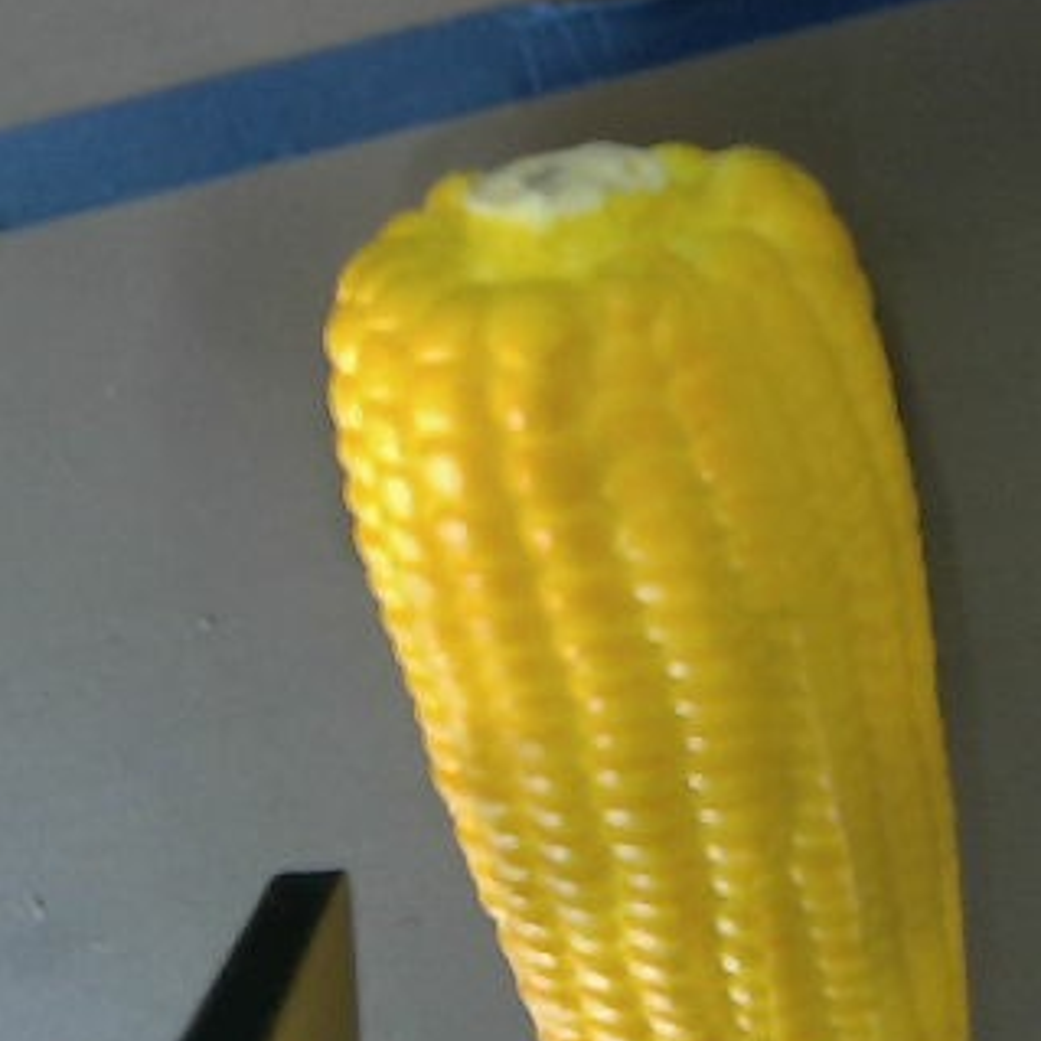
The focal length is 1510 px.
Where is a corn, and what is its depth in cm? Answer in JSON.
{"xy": [615, 386], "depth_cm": 11.9}
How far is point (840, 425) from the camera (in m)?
0.130
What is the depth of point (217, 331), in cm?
15.8
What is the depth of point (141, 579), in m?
0.168
